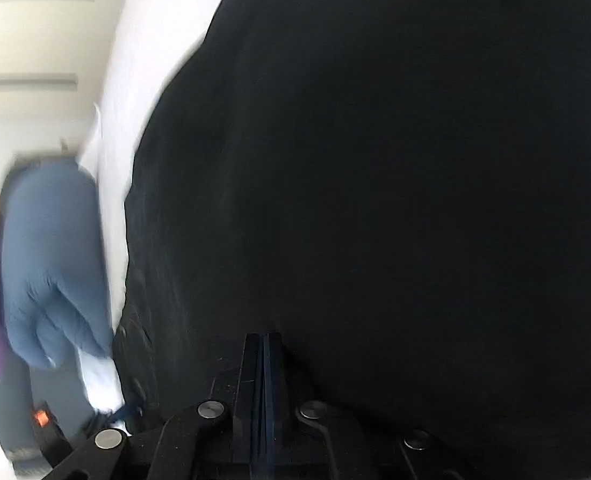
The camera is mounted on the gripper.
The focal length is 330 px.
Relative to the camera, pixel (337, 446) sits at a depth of 0.063 m.
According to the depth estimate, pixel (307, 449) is 0.068 m from the camera.
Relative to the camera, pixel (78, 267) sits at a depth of 0.812 m.
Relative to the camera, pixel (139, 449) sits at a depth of 0.062 m.
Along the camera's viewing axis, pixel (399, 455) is 0.065 m out.
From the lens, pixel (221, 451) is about 0.065 m away.
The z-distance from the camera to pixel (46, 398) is 1.319 m.
